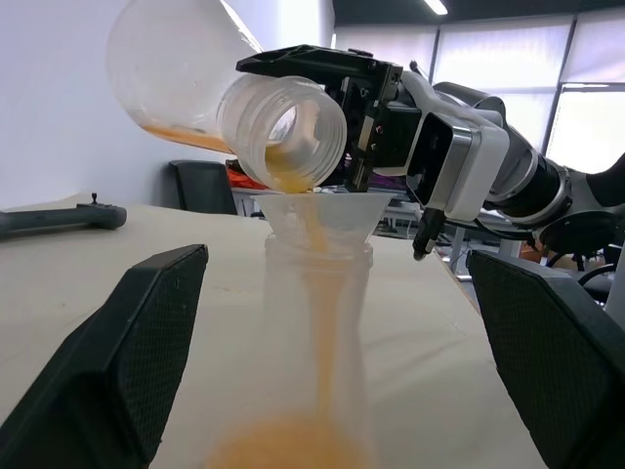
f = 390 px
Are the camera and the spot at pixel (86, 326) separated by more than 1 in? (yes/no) Yes.
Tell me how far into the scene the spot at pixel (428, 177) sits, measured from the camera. Around 7.2 in.
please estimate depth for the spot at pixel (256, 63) Around 7.3 in.
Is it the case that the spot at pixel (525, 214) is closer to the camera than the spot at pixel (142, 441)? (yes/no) No.
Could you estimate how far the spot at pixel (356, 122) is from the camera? Around 8.1 in.
